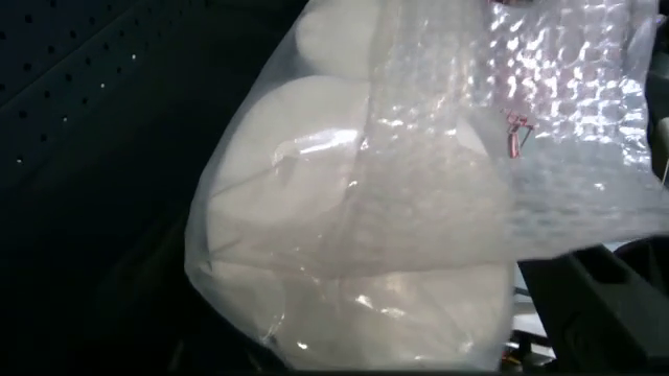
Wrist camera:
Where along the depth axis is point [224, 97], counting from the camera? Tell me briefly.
Roughly 316 millimeters from the viewpoint.
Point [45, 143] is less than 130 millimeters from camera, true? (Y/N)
N
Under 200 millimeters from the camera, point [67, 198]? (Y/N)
N
